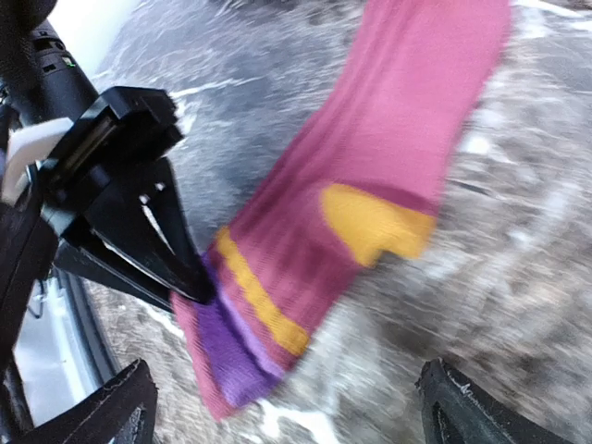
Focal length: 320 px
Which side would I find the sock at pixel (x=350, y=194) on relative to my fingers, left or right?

I'd say right.

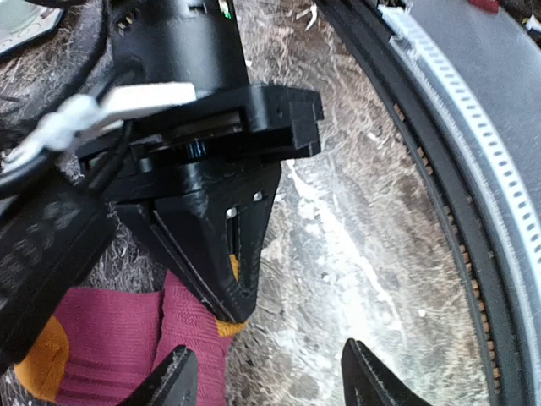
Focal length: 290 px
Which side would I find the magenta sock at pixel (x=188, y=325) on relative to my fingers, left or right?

I'd say left.

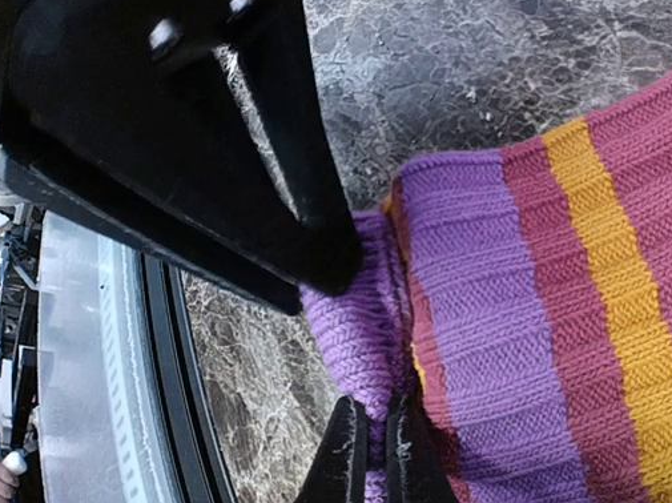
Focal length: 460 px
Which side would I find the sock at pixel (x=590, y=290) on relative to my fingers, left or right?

I'd say right.

